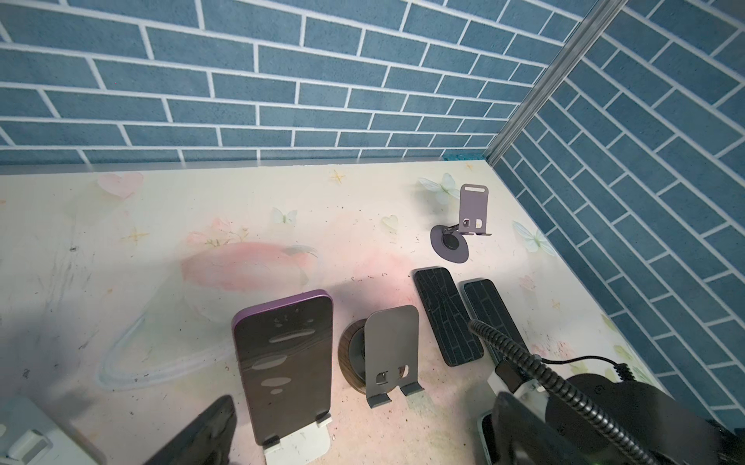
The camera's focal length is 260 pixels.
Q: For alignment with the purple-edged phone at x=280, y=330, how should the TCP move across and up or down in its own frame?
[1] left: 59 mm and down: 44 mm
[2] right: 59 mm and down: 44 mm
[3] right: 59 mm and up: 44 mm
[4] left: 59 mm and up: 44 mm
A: 1
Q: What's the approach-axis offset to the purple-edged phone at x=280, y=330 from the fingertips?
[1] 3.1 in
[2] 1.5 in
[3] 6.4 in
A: 1
